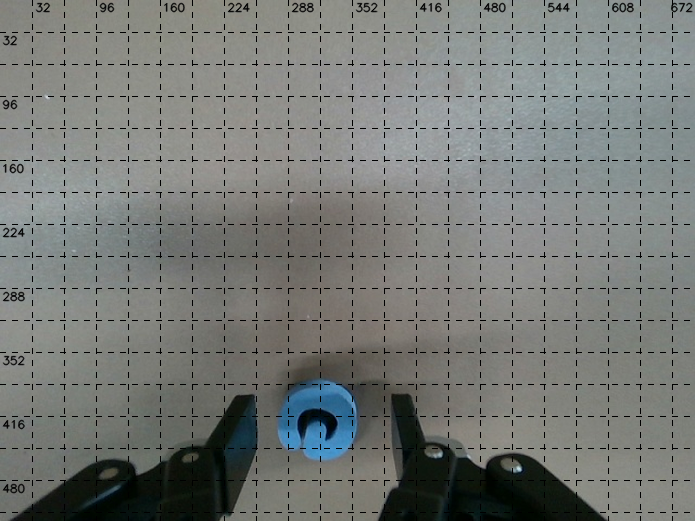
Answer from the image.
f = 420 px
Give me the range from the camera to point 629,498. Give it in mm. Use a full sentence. Point 629,498 sits 179 mm from the camera.
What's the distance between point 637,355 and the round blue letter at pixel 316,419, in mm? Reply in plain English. Straight-line distance, point 637,355 to the round blue letter at pixel 316,419: 132 mm.
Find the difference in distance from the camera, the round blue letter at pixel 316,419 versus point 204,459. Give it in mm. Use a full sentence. The range offset of the round blue letter at pixel 316,419 beyond point 204,459 is 55 mm.
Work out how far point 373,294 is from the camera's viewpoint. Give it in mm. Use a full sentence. Point 373,294 is at a depth of 165 mm.
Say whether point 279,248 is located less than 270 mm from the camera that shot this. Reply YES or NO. YES
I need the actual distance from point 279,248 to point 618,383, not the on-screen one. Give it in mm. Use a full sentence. A straight line from point 279,248 to point 618,383 would be 147 mm long.
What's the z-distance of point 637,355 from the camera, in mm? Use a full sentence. Point 637,355 sits 167 mm from the camera.
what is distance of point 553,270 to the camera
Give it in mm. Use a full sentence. Looking through the camera, point 553,270 is about 162 mm away.
